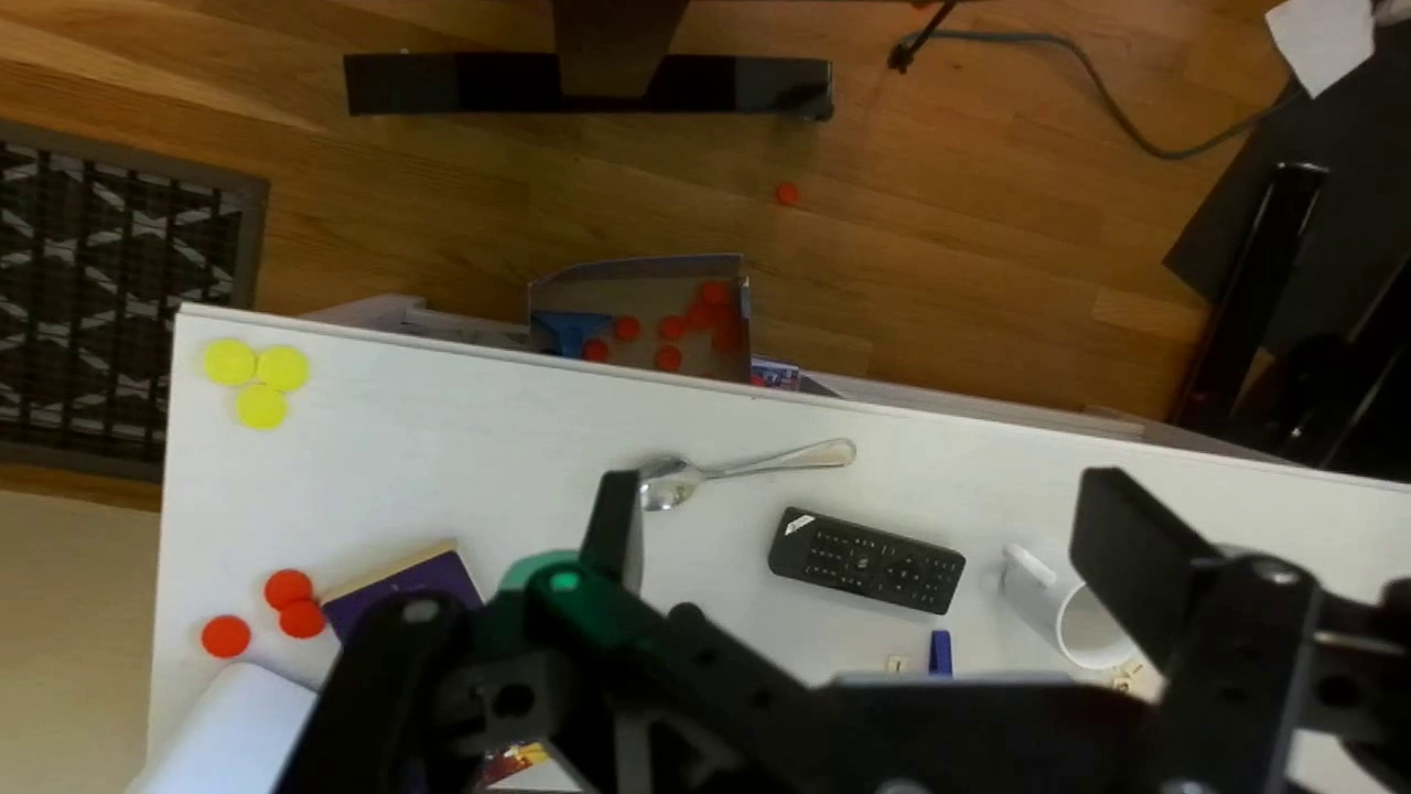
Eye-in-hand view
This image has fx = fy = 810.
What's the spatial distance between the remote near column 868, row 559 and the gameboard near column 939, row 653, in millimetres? Approx. 122 millimetres
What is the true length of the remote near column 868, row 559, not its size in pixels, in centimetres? Approx. 15.8 centimetres
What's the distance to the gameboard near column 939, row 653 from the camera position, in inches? Approx. 27.5 inches
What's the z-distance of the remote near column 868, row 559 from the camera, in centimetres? Approx. 65.4 centimetres
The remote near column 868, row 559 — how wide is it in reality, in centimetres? Approx. 5.7 centimetres
